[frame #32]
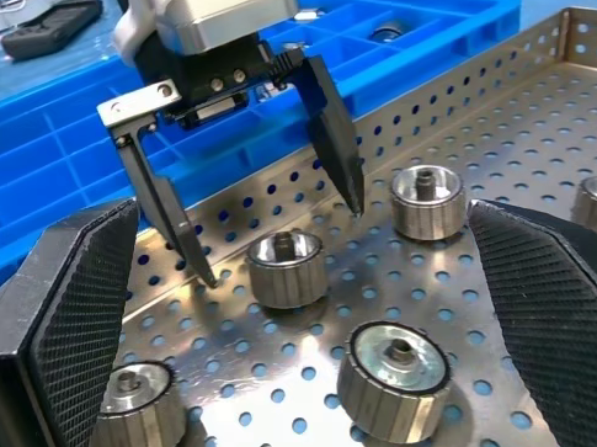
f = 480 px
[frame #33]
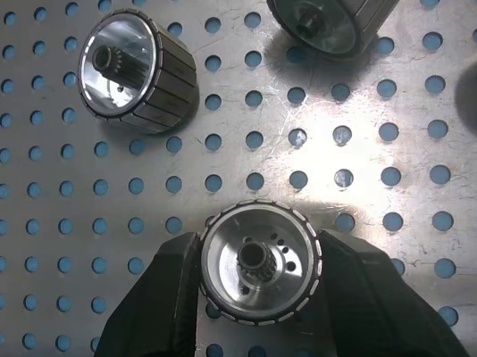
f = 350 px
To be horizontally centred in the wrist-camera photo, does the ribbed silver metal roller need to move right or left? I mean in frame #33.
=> Right.
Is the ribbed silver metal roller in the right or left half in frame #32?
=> Right.
